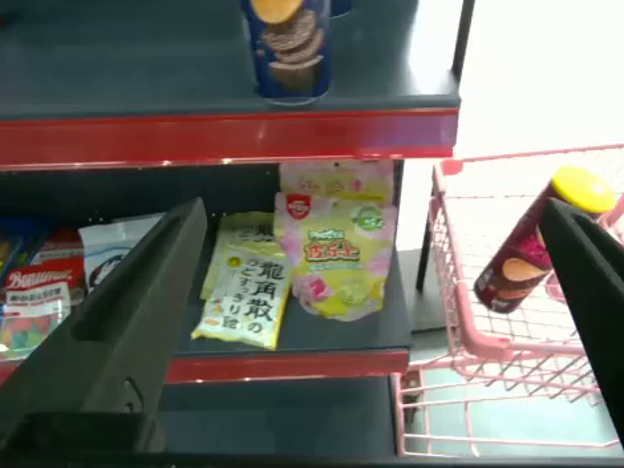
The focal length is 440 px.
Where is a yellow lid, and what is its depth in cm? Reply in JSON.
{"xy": [584, 190], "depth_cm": 43.7}
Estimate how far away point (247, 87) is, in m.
0.36
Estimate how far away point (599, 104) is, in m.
2.03
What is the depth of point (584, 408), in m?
1.07
